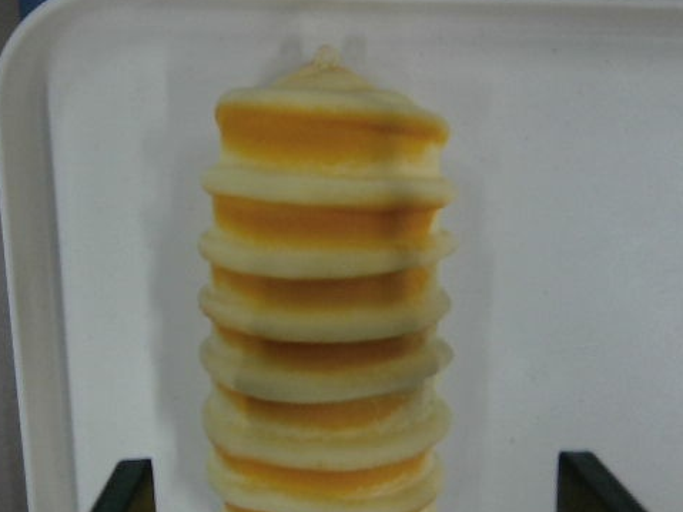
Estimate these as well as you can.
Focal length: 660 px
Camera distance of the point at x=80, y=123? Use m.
Approx. 0.180m.
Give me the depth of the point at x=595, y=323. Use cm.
Approx. 20.8cm.
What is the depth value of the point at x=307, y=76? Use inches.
Approx. 6.4in.
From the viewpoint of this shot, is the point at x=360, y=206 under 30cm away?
Yep.
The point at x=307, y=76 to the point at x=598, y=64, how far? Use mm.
Approx. 82mm.
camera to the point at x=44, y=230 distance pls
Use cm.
Approx. 18.6cm.
